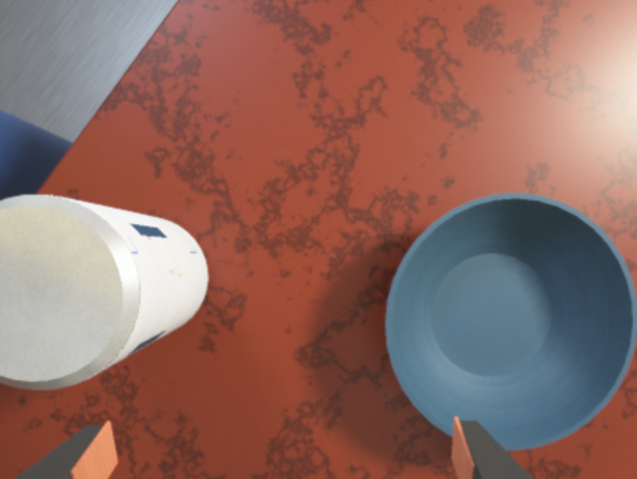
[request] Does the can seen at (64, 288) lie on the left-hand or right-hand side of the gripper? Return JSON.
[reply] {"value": "left"}
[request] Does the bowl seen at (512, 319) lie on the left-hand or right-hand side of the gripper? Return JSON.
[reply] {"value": "right"}
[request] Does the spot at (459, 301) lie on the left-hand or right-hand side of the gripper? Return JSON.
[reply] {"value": "right"}
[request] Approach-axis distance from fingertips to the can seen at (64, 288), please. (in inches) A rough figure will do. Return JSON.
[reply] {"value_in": 3}
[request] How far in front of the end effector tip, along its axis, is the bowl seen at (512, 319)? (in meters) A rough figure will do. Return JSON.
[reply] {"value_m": 0.19}
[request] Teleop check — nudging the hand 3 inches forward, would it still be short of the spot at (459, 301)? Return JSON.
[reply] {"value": true}
